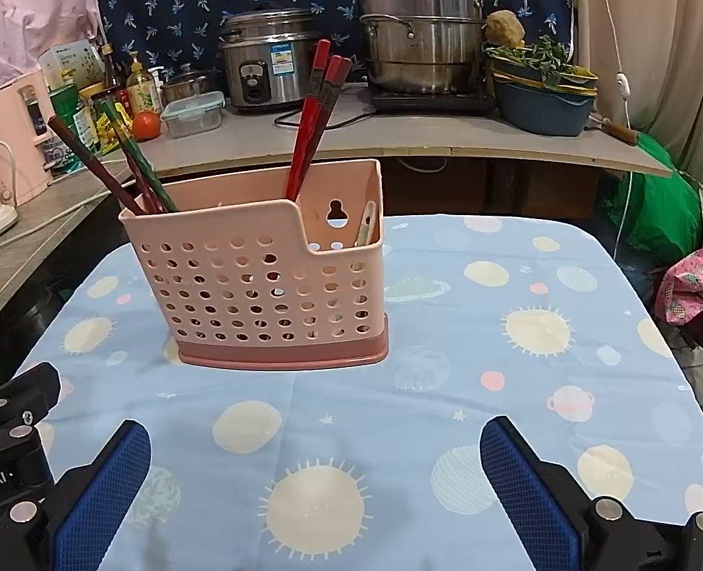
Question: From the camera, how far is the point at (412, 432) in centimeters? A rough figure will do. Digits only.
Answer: 27

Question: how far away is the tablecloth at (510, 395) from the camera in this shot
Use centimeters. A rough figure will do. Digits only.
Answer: 28

